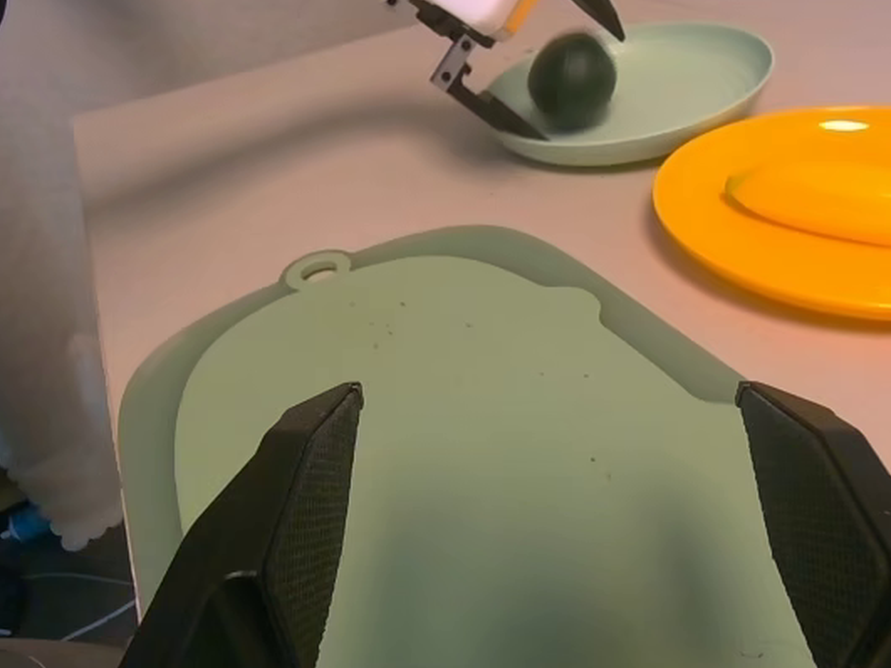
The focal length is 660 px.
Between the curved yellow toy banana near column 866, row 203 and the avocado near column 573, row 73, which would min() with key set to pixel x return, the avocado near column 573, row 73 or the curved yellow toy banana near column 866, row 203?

The avocado.

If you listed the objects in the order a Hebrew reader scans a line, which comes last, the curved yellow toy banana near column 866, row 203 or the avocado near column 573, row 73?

The avocado.

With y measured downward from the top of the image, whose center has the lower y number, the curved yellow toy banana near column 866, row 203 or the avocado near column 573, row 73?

The avocado.

